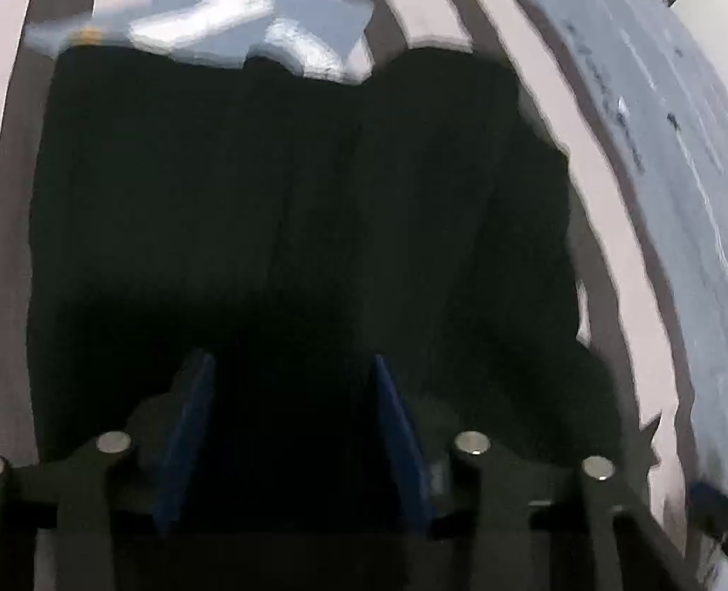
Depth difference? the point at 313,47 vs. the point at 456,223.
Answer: ~4.2 centimeters
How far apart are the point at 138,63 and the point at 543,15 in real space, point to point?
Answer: ~42.8 centimeters
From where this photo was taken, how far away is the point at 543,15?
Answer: ~37.8 centimeters
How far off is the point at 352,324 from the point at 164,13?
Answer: ~21.2 centimeters
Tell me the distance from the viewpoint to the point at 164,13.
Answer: ~19.8 centimeters
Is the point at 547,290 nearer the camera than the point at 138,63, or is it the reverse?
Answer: The point at 138,63
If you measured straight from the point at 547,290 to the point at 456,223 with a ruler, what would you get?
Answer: ~6.5 centimeters
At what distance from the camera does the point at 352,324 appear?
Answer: ~16.0 centimeters
